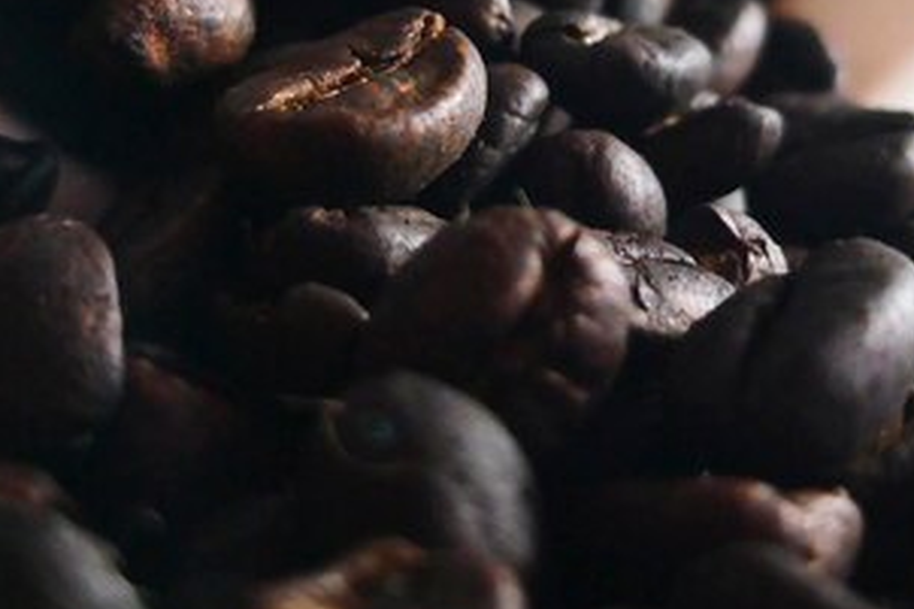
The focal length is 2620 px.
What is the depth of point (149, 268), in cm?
10.4
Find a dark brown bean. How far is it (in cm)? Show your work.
Position in the image: (358, 110)
Edge pixels: (228, 149), (485, 77)
Span in pixels = √((485 − 228)² + (149 − 77)²) = 267 px
Real span ≈ 1.1 cm
Depth = focal length × real span ÷ span in pixels = 2620 × 1.1 ÷ 267 = 10.8 cm
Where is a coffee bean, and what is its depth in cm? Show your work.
Position in the image: (697, 528)
Edge pixels: (564, 540), (861, 519)
Span in pixels = √((861 − 564)² + (540 − 519)²) = 298 px
Real span ≈ 1.0 cm
Depth = focal length × real span ÷ span in pixels = 2620 × 1.0 ÷ 298 = 8.8 cm
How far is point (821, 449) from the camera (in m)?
0.093
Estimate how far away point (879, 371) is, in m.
0.094
